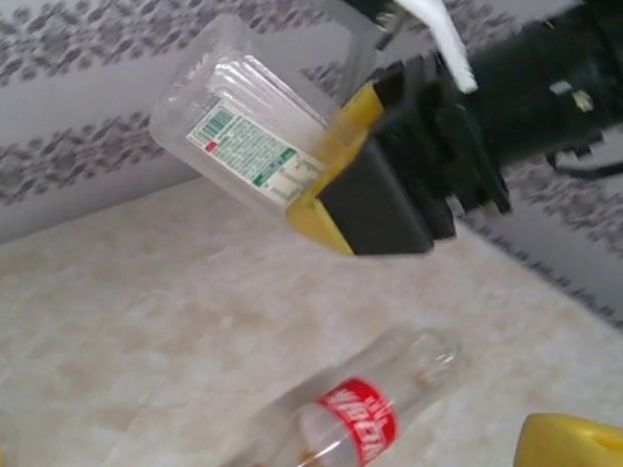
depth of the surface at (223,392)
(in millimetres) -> 514 millimetres.
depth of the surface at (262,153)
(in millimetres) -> 277 millimetres.
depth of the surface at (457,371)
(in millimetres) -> 592 millimetres.
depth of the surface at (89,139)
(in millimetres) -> 618 millimetres.
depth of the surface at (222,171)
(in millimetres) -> 280 millimetres.
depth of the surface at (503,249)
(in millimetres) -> 835 millimetres.
